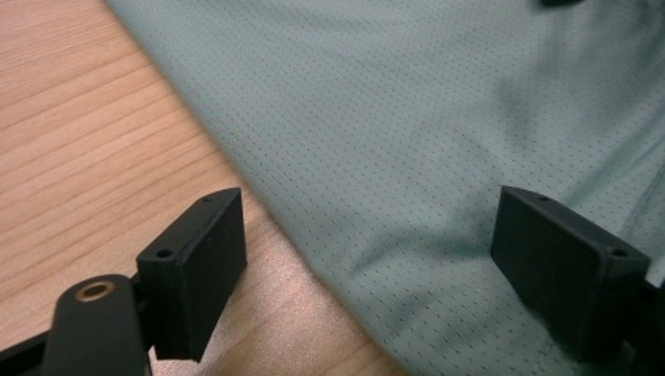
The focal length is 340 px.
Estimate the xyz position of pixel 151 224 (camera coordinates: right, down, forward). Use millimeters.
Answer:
(-56, 12, 105)

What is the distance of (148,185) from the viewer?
0.111 metres

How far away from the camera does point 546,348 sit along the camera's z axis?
0.075m

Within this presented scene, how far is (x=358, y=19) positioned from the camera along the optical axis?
150mm

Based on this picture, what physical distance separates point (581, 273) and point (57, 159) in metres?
0.152

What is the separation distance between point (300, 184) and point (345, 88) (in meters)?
0.043

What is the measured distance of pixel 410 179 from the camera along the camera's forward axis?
0.100 metres

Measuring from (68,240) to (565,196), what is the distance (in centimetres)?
14.9

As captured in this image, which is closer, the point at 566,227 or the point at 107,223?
the point at 566,227

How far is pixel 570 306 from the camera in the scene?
6.6 centimetres

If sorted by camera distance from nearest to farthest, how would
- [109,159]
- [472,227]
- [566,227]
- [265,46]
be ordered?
[566,227] → [472,227] → [109,159] → [265,46]

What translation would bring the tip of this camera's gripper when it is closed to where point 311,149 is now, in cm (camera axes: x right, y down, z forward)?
(-1.8, -2.0, 0.4)

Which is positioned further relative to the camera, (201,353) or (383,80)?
(383,80)

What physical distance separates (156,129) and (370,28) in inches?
3.82

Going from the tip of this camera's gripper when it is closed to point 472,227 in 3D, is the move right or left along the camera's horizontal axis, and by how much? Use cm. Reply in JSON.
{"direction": "right", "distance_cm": 2.8}

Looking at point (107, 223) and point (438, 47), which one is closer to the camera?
point (107, 223)

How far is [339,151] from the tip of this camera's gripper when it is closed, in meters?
0.020

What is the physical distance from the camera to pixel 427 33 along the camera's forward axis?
0.147m

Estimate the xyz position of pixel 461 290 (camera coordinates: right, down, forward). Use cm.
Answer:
(3.2, 2.5, 8.3)

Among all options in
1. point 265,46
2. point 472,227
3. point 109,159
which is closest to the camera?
point 472,227

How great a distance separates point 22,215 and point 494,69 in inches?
6.81

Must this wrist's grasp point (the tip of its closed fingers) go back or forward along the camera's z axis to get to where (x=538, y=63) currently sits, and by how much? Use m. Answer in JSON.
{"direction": "forward", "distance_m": 0.028}

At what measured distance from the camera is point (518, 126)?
11.1cm

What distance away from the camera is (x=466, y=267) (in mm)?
87

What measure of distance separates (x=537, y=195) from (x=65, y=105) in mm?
158

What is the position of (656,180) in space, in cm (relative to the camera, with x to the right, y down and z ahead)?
(9.7, -0.2, 10.0)

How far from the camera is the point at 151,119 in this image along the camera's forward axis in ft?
0.406
